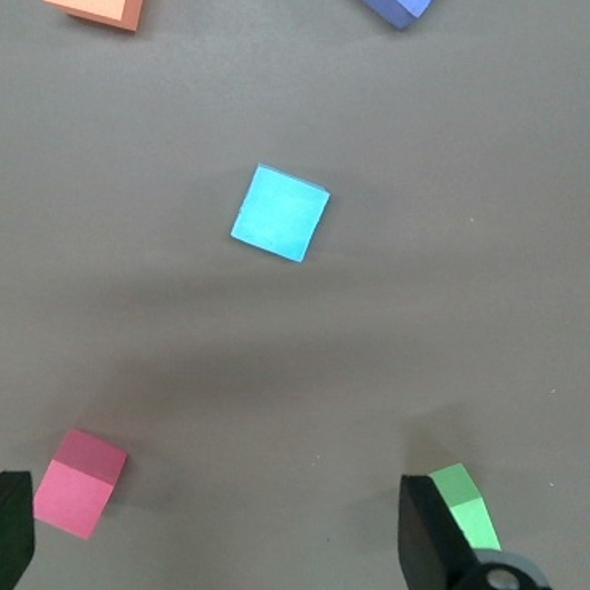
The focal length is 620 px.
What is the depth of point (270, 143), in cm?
53.6
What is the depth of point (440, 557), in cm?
11.6
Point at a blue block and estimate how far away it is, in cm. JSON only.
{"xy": [282, 206], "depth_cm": 48.8}
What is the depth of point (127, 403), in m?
0.583
